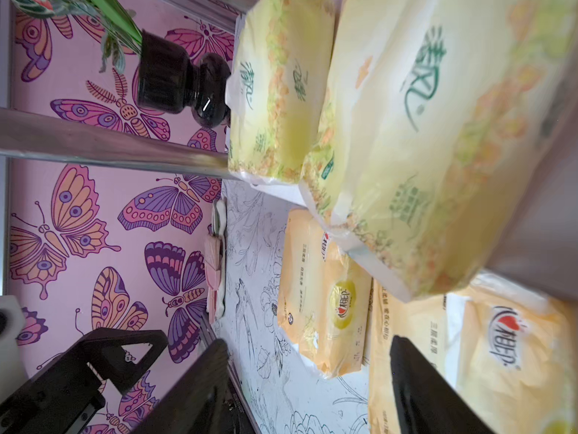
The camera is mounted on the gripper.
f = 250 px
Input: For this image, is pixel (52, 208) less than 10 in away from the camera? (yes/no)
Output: no
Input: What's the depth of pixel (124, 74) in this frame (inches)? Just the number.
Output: 22.8
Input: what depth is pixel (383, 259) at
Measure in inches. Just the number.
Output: 3.5
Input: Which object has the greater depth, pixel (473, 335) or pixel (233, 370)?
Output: pixel (233, 370)
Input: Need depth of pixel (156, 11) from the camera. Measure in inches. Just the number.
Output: 22.9
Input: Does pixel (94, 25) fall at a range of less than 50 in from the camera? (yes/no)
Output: yes
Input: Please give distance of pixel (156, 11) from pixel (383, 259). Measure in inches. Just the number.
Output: 29.2
